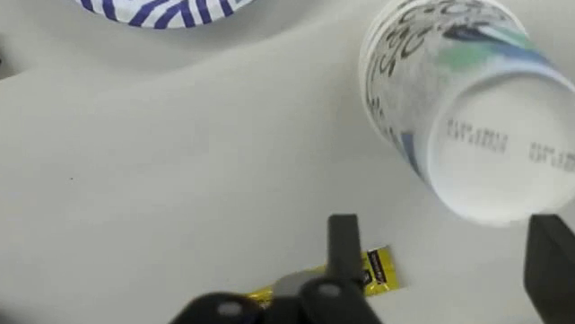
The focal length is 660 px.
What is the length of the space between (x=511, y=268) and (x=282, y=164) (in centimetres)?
16.1

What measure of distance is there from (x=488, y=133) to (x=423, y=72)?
3.9 centimetres

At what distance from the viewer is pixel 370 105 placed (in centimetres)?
34.7

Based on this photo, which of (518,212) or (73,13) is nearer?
(518,212)

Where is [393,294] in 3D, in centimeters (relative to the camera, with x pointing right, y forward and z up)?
(6.8, 41.7, -8.5)

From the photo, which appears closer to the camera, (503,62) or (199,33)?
(503,62)

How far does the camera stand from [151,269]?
41.4 cm

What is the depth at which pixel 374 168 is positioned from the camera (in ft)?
1.27

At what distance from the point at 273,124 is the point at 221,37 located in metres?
0.06

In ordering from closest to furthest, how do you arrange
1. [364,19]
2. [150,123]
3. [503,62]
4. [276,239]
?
[503,62]
[364,19]
[150,123]
[276,239]

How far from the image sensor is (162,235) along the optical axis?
40.5 cm

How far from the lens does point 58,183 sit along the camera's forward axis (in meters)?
0.39

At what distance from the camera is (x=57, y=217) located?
402 mm

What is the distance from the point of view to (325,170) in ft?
1.27

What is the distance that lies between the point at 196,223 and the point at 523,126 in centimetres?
22.2

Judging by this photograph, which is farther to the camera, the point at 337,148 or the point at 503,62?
the point at 337,148

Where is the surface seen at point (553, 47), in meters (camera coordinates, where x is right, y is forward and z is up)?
(0.148, 0.358, 0.064)

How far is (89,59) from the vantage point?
368 mm

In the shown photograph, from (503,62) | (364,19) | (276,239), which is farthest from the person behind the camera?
(276,239)

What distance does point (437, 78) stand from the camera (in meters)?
0.25

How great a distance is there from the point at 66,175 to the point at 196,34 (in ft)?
0.38

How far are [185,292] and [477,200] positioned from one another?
22.9cm

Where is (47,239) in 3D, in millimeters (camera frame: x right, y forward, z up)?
(-145, 408, -47)
